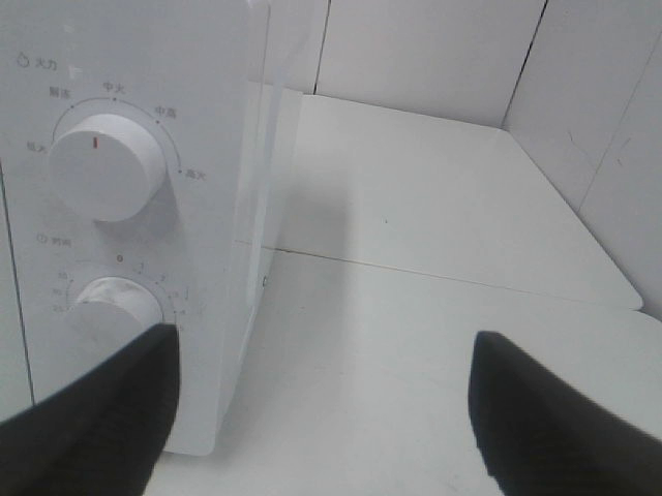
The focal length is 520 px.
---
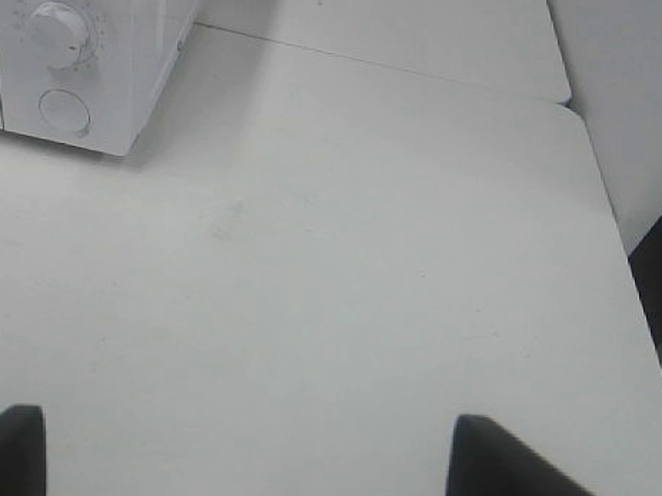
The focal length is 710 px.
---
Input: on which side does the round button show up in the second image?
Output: left
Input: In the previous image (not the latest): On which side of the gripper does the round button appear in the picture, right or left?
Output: left
